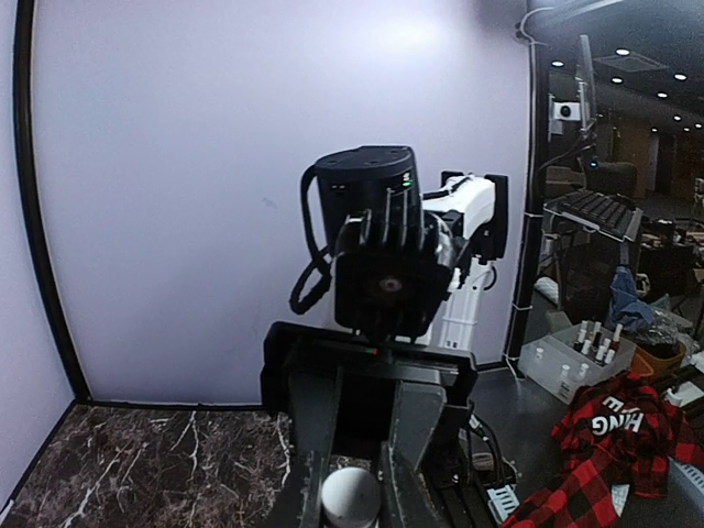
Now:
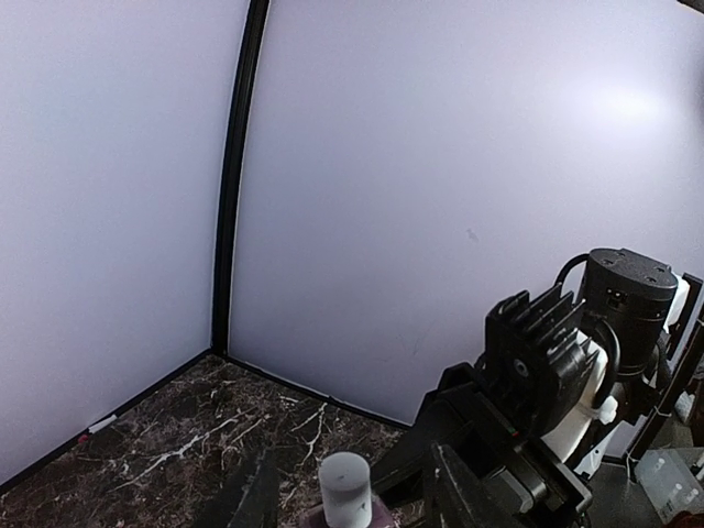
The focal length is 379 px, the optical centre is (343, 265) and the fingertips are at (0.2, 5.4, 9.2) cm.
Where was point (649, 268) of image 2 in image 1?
[379, 154]
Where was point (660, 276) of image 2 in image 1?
[387, 157]
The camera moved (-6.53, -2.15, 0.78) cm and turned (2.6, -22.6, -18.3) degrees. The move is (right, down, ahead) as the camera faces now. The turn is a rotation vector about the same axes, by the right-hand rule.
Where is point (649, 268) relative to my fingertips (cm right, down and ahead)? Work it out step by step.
Same point in image 1: (379, 154)
Lens distortion: too large to triangulate
Depth by eye: about 16.5 cm
Right of the camera: about 17.3 cm
Down from the camera: about 0.2 cm
From the fingertips = (right, down, depth) - fingertips = (17.3, 0.2, 16.5) - (0.2, 5.4, 9.2) = (17.1, -5.2, 7.3) cm
Between the fingers? no
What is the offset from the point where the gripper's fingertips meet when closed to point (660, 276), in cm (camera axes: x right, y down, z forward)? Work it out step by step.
Same point in image 1: (387, 157)
Lens distortion: too large to triangulate
Depth by eye: about 15.5 cm
Right of the camera: about 17.3 cm
Down from the camera: about 0.6 cm
From the fingertips = (right, down, depth) - fingertips = (17.3, 0.6, 15.5) - (0.2, 5.4, 9.2) = (17.1, -4.8, 6.3) cm
Between the fingers? no
